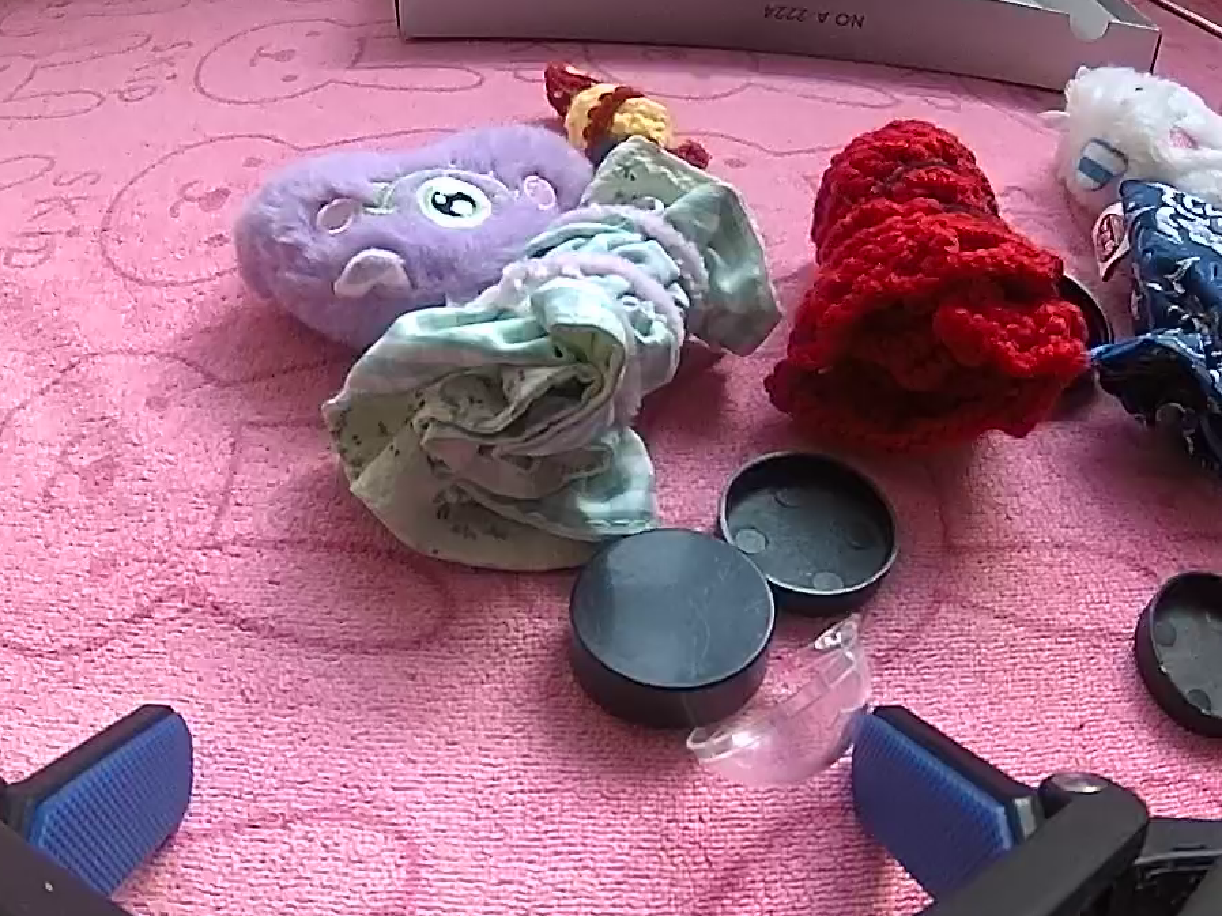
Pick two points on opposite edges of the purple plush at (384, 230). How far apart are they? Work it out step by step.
Actual size ≈ 7.6 cm
Endpoints: (256, 292), (566, 143)
Size in the image = √((566 - 256)² + (292 - 143)²) = 344 px
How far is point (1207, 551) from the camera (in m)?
0.180
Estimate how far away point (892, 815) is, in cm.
12.6
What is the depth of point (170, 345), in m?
0.224
